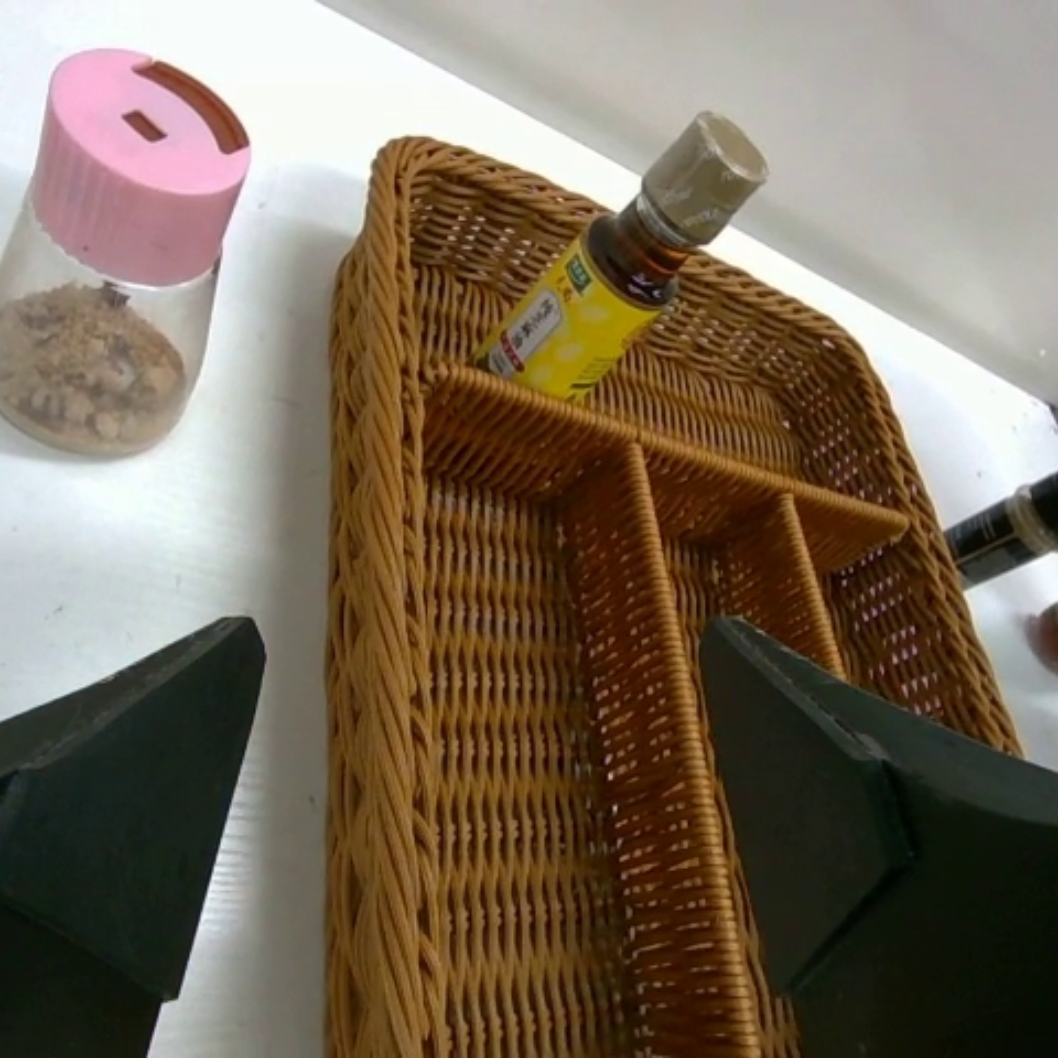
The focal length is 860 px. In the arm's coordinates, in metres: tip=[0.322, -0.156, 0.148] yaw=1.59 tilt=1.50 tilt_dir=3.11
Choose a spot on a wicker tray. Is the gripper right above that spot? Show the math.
Wicker tray: at (536, 893)
Spot straight below the gripper: (235, 828)
Error right in the image ≈ 0.096 m
Error up in the image ≈ -0.008 m
Image right, in the arm's axes = (cos(yaw), sin(yaw)) = (cos(1.59), sin(1.59)) = (-0.019, 1.000)
Image up, in the arm's axes = (-sin(yaw), cos(yaw)) = (-1.000, -0.019)
Move = error right × image right + error up × image up = 0.096 × (-0.019, 1.000) + (-0.008) × (-1.000, -0.019) = (0.006, 0.096) m
New position = tip + move = (0.322, -0.156) + (0.006, 0.096) = (0.328, -0.060) m
Length of the move = √(0.006² + 0.096²) = 0.096 m
Lined up (within 0.02 m)? 0.096 ≥ 0.02, so no
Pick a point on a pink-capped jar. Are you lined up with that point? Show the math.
Pink-capped jar: at (95, 325)
Spot straight below the gripper: (235, 828)
Error right in the image ≈ -0.076 m
Error up in the image ≈ 0.106 m
Image right, in the arm's axes = (cos(yaw), sin(yaw)) = (cos(1.59), sin(1.59)) = (-0.019, 1.000)
Image up, in the arm's axes = (-sin(yaw), cos(yaw)) = (-1.000, -0.019)
Move = error right × image right + error up × image up = -0.076 × (-0.019, 1.000) + 0.106 × (-1.000, -0.019) = (-0.105, -0.078) m
New position = tip + move = (0.322, -0.156) + (-0.105, -0.078) = (0.217, -0.234) m
Length of the move = √((-0.105)² + (-0.078)²) = 0.131 m
Lined up (within 0.02 m)? 0.131 ≥ 0.02, so no
